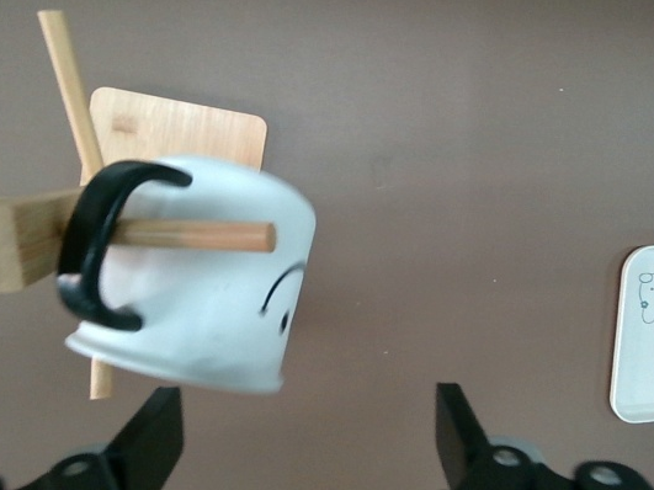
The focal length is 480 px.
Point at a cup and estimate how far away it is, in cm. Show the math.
Pixel: (198, 318)
Edges: (64, 242), (298, 292)
Apparent size = √((298 − 64)² + (292 − 242)²) = 239 px
True size ≈ 9.2 cm
Distance = focal length × true size ÷ apparent size = 480 × 9.2 ÷ 239 = 18.5 cm
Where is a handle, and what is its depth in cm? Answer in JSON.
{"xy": [104, 198], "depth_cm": 14.8}
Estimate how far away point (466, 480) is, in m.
0.101
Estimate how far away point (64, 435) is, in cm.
47.4
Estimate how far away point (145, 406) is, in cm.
13.7
